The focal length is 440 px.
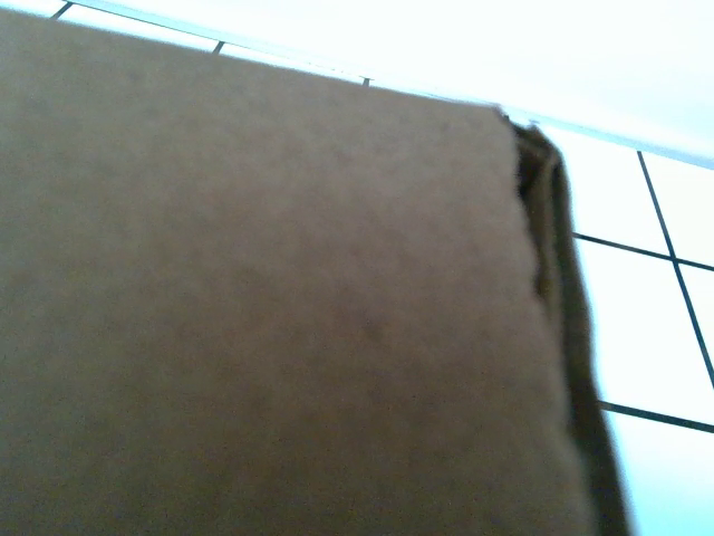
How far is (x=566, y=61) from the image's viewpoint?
306 millimetres

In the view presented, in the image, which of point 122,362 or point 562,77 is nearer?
point 122,362

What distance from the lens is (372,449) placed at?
0.242 feet

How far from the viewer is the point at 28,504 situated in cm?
13.8

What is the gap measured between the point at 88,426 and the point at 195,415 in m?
0.036

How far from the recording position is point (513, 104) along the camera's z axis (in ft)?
1.053

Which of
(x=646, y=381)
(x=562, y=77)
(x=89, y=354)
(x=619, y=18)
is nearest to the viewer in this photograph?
(x=89, y=354)

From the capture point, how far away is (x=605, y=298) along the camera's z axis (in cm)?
23.1

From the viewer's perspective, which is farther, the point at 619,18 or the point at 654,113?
the point at 654,113

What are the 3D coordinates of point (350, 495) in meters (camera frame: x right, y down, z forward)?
(-0.001, 0.031, 0.061)

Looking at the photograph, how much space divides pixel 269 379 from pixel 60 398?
74 mm

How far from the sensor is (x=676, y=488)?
181mm

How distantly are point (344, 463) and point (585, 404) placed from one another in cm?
16.4

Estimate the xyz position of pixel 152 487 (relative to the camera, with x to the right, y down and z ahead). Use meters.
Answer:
(-0.069, 0.072, 0.147)

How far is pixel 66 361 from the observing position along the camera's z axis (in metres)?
0.163

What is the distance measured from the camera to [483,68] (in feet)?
1.030

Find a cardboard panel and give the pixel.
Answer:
[279, 302]
